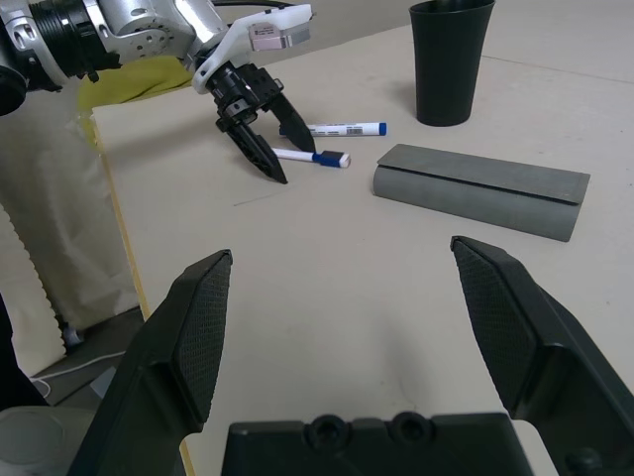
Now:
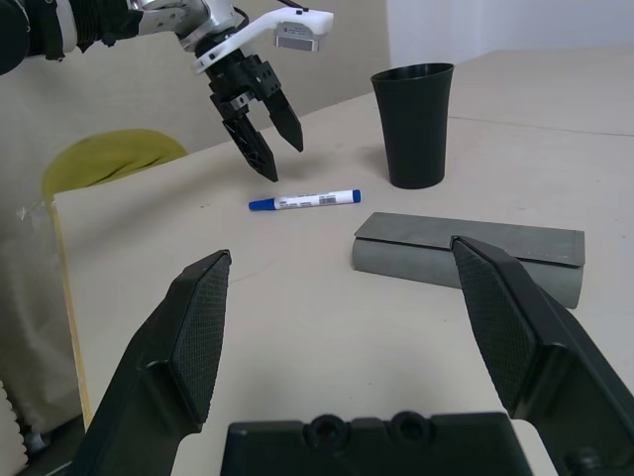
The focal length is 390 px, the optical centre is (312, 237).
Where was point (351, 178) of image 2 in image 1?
[378, 111]
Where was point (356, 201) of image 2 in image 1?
[381, 134]
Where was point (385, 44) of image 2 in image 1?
out of view
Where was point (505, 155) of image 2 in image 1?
[534, 99]
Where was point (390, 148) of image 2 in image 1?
[420, 84]
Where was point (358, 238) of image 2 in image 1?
[380, 165]
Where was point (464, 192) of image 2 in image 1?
[486, 133]
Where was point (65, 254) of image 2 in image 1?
[109, 164]
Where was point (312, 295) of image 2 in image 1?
[334, 213]
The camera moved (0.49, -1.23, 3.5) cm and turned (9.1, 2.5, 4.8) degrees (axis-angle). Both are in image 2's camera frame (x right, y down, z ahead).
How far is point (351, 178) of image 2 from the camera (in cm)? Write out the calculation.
In image 1: (378, 111)
Lens distortion: small
With the camera's turn undone = (378, 111) rotated by (-9.1, -2.5, -4.8) degrees = (351, 173)
Parallax in y = 173 − 178 = -5 px, too small to triangulate
Estimated depth ≈ 48.3 cm
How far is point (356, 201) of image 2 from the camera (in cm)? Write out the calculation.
In image 1: (381, 134)
Lens distortion: small
With the camera's turn undone = (381, 134) rotated by (-9.1, -2.5, -4.8) degrees = (356, 194)
Parallax in y = 194 − 201 = -7 px, too small to triangulate
Estimated depth ≈ 42.1 cm
